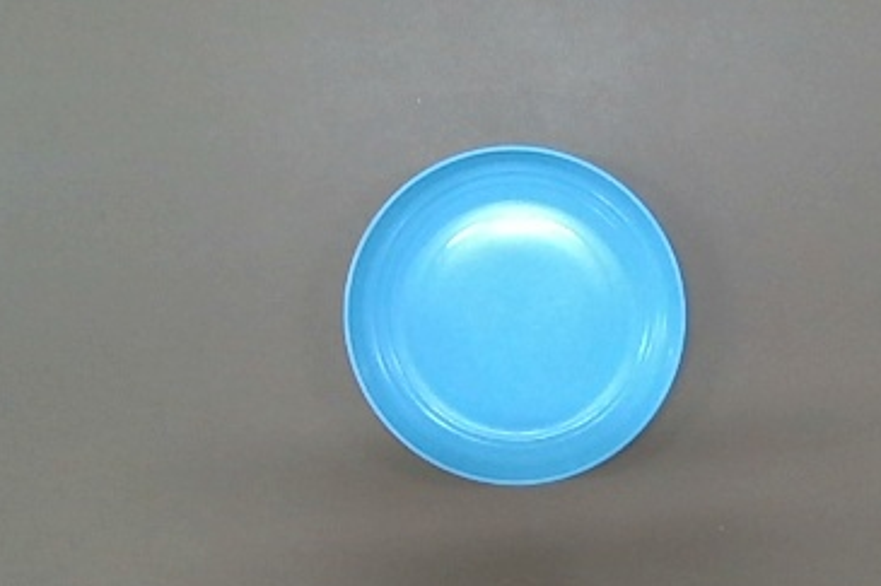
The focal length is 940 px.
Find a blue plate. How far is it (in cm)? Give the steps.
Pixel: (515, 285)
Edges: (346, 315), (684, 315)
Span in the image = 684 - 346 = 338 px
Real span ≈ 19.5 cm
Depth = focal length * real span / span in the image = 940 * 19.5 / 338 = 54.2 cm
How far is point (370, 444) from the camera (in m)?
0.57
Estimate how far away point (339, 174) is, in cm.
55.0
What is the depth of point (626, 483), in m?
0.58
